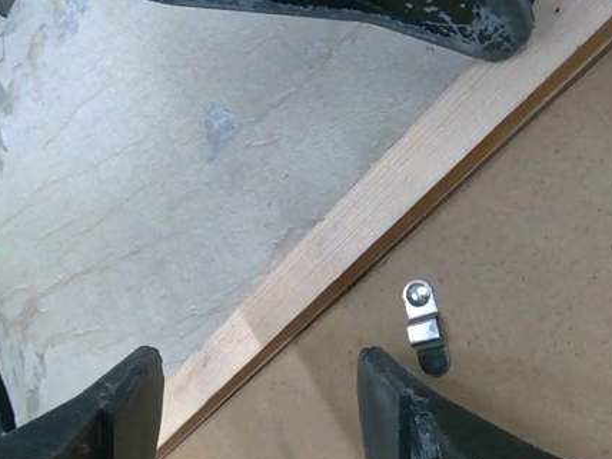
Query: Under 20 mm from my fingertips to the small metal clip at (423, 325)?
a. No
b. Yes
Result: a.
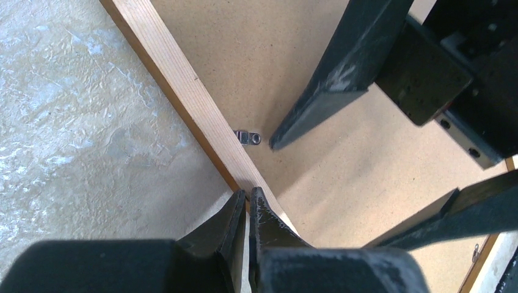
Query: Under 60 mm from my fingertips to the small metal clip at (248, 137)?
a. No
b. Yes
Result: b.
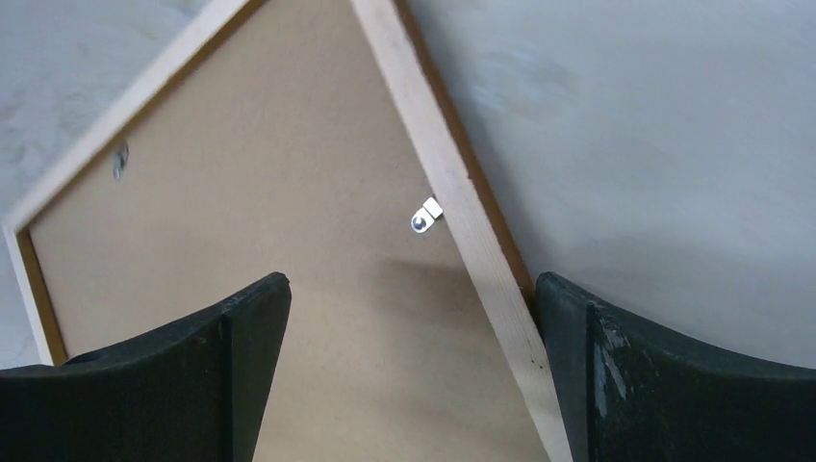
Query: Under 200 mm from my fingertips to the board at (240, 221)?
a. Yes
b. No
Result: a.
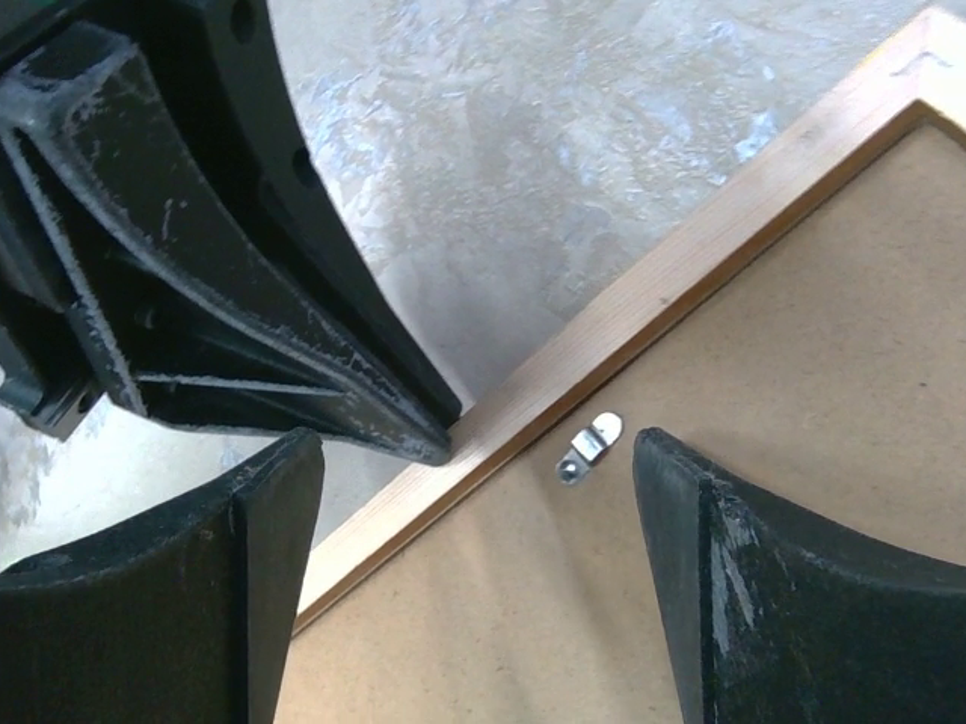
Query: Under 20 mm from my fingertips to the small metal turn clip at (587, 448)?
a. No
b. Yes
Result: a.
